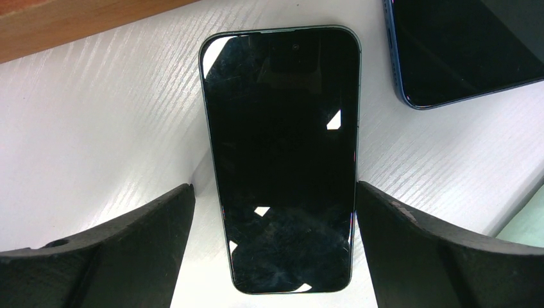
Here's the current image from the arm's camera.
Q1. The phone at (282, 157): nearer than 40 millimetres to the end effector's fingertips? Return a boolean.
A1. true

